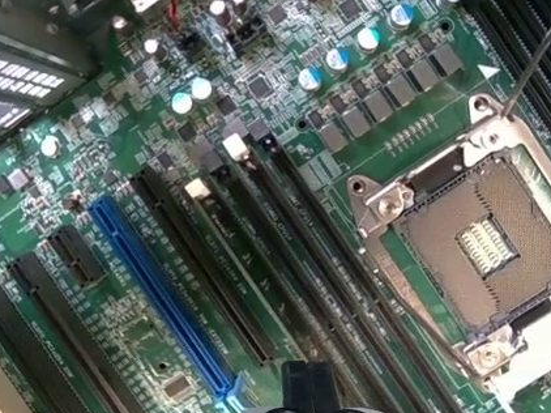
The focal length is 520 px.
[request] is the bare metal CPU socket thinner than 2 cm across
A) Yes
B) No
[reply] B
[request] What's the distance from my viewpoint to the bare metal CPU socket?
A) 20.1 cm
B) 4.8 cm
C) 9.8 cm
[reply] A
